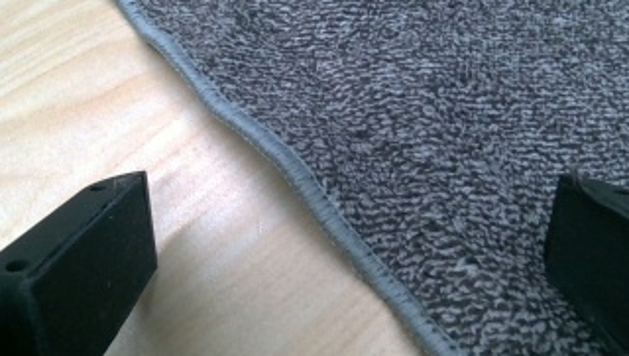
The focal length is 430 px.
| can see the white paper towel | no |
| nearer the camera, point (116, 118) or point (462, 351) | point (462, 351) |
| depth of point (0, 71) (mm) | 124 |
